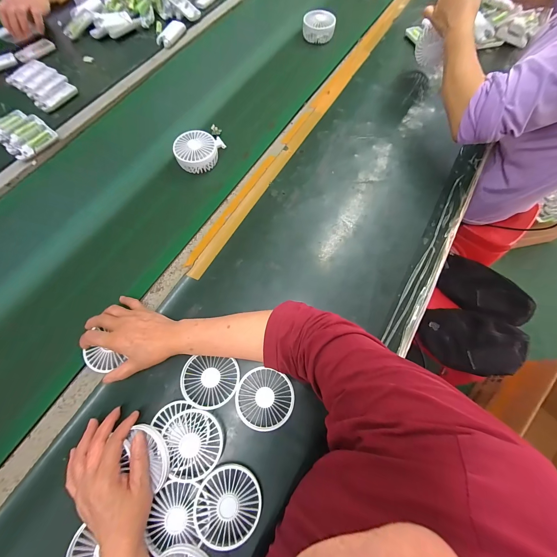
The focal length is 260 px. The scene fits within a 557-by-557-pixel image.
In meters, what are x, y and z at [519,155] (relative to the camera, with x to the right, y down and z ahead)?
(0.546, -0.278, 0.582)

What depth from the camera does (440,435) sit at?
0.17m

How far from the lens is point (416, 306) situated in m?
0.46

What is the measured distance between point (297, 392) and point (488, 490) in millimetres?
287

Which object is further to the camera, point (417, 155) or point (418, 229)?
point (417, 155)

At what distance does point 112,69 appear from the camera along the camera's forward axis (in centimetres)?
68.2

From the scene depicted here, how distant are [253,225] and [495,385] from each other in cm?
112.2

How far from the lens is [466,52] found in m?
0.49

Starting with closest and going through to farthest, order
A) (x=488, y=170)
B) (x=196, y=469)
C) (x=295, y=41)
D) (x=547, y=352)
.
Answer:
1. (x=196, y=469)
2. (x=488, y=170)
3. (x=295, y=41)
4. (x=547, y=352)

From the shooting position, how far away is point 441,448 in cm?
16.0

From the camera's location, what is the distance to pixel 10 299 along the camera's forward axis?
45.8 centimetres

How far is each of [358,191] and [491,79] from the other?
278mm

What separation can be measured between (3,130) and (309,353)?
0.83 metres

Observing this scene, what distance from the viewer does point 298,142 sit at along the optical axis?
0.59 meters

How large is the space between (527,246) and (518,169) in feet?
3.26

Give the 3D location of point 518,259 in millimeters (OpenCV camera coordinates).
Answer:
(1237, -99, 1325)

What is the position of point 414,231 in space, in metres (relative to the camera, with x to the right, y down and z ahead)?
(0.276, -0.095, 0.521)

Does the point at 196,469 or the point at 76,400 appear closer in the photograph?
the point at 196,469

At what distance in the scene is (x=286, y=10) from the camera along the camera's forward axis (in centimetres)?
79.2

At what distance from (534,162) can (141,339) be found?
0.86m

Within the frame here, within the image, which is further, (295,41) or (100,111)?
(295,41)

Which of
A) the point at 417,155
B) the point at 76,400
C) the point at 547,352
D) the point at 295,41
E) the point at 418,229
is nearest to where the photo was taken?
the point at 76,400

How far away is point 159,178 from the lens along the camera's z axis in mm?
549
